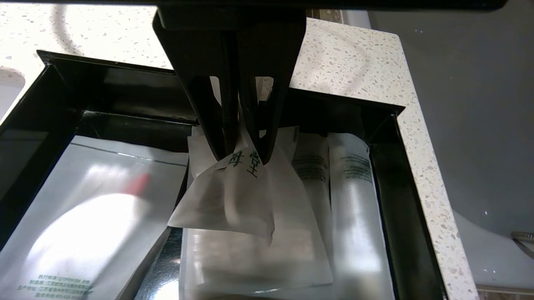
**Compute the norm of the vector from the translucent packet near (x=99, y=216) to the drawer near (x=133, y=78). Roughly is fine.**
8 centimetres

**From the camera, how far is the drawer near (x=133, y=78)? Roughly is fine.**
15 centimetres

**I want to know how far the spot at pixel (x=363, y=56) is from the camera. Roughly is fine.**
27 centimetres

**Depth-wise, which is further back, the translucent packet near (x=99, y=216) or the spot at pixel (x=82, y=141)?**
the spot at pixel (x=82, y=141)

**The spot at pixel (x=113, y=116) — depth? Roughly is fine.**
18 centimetres

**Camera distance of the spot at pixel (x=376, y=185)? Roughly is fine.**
18 centimetres

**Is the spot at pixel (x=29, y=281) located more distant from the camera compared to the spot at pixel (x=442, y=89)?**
no

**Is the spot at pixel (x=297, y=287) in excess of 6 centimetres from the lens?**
yes

